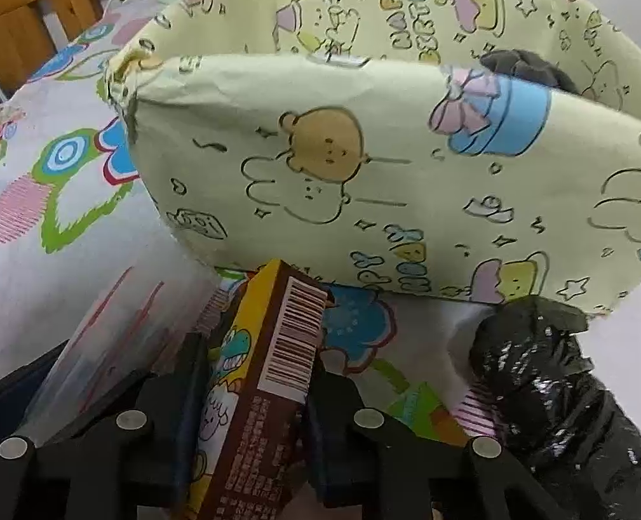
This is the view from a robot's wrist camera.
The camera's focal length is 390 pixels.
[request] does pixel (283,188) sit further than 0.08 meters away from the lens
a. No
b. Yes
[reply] b.
